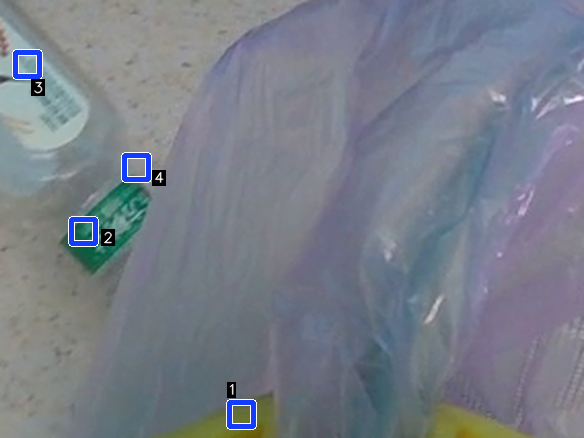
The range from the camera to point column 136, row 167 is 381 mm.
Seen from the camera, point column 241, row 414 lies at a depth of 86 mm.
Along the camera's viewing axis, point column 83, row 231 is 321 mm out.
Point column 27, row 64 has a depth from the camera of 310 mm.
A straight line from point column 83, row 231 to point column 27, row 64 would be 68 mm long.
